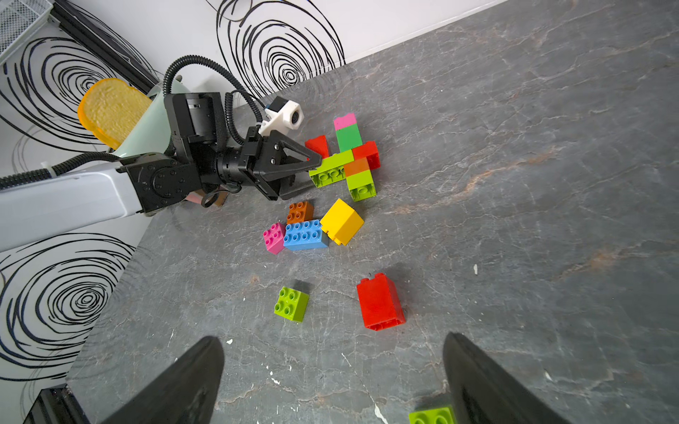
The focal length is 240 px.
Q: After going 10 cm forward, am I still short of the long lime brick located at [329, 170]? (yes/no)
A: Yes
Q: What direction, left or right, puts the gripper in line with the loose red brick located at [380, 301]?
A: Right
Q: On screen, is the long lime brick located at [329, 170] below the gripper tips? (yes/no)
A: No
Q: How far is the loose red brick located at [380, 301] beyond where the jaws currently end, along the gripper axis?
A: Roughly 10.1 cm
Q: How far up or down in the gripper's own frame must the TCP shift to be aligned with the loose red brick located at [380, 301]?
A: Down by 8.2 cm
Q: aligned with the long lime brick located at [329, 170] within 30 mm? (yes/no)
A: Yes
